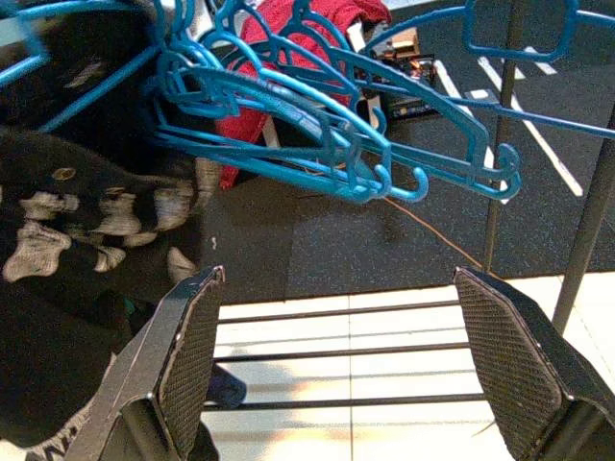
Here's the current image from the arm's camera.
> how far away is pixel 423,253 from the camera in this shot
(Unit: m) Format: JSON
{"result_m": 1.055}
> Compare the depth of pixel 301,27 and pixel 110,406. Which is farther? Format: JSON
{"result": "pixel 301,27"}
> Measure pixel 301,27 to pixel 281,331, straight line. (Unit: m) Format: JSON
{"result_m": 0.808}
> How much more distant than pixel 577,380 is pixel 402,275, in m? Format: JSON
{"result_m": 0.946}
> Camera-to-pixel 281,331 range, in m? Format: JSON
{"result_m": 0.978}
> Find the real distance, not the image one, between pixel 110,406 and pixel 422,334. (Unit: m) Format: JSON
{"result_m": 0.909}
